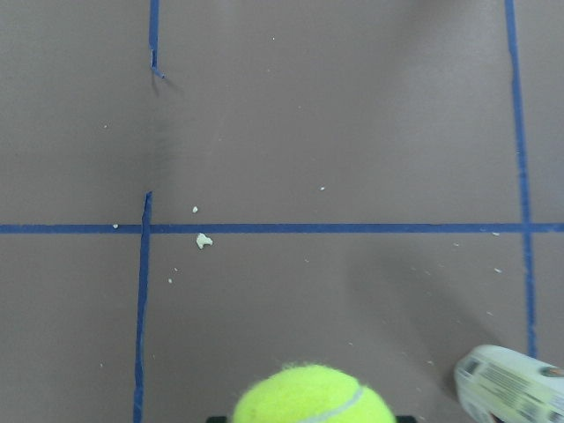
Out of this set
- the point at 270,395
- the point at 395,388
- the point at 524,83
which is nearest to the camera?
the point at 270,395

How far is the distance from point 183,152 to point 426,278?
0.282m

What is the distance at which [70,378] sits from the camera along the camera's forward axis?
407 millimetres

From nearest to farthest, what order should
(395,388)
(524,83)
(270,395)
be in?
(270,395)
(395,388)
(524,83)

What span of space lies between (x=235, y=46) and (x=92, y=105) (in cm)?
16.6

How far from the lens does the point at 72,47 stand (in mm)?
443

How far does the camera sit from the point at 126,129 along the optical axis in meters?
0.434

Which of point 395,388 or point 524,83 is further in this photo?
point 524,83

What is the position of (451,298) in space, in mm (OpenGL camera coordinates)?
(171, -85, -414)

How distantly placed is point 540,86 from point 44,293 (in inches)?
22.14

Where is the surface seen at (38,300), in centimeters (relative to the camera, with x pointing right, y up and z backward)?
(-24.8, -8.8, -41.5)

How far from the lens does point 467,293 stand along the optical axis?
0.415 metres

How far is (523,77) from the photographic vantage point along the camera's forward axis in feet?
1.438

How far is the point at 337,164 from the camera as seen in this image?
1.410 feet

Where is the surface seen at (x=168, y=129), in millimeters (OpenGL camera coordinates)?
(-120, 90, -434)

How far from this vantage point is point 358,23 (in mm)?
445

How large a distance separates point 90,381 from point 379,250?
1.042ft

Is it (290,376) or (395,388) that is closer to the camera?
(290,376)

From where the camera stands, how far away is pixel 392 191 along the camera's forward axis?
1.399 ft

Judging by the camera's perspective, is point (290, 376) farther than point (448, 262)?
No

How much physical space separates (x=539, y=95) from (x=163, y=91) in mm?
402

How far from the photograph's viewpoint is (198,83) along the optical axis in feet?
1.440

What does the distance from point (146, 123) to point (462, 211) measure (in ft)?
1.124
